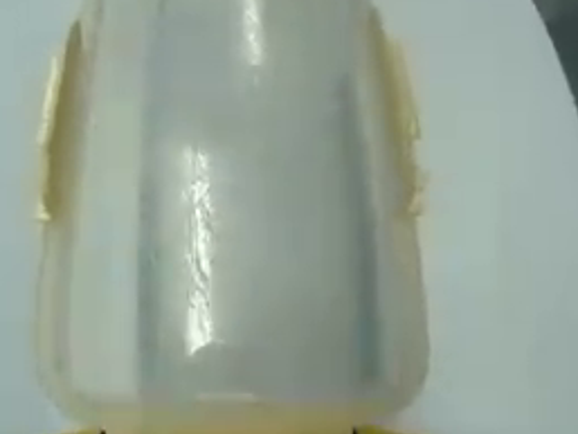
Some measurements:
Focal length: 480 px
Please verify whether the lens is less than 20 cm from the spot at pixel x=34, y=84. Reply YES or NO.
NO
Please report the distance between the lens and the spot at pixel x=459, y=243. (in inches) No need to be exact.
around 9 in
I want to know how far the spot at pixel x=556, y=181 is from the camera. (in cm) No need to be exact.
around 24 cm
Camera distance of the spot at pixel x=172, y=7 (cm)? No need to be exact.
around 16 cm
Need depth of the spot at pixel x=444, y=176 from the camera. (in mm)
around 240 mm
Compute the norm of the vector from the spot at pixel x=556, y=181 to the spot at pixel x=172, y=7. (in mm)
around 219 mm
